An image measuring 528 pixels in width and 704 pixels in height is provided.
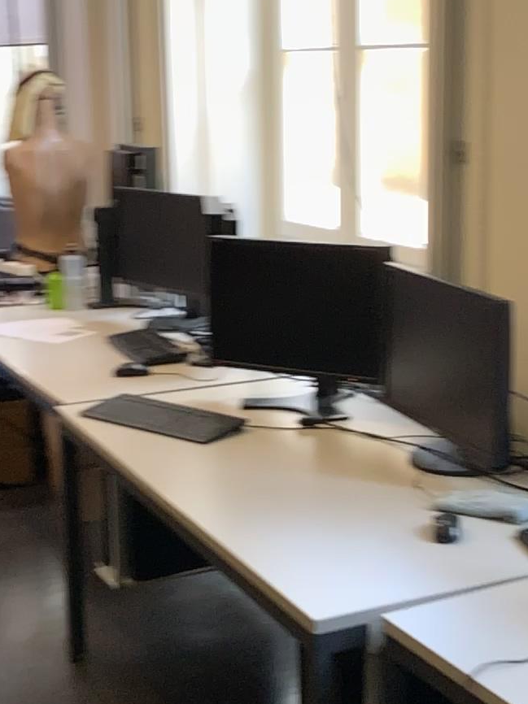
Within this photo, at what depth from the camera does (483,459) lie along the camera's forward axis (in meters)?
2.84

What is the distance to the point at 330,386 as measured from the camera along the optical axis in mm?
3423

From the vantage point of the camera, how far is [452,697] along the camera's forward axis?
1.98 metres

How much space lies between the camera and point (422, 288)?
3.01 metres

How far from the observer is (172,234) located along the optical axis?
4.63 m

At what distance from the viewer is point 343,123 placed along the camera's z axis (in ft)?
11.9

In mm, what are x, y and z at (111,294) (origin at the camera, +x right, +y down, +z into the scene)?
(-557, -211, 4819)

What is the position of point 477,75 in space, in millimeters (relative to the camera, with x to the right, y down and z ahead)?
(537, -697, 3225)

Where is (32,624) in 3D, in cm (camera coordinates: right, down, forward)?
(-68, 81, 395)

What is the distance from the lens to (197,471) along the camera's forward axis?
298 centimetres

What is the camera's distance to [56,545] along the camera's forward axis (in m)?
4.57

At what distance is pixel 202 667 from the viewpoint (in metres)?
3.63
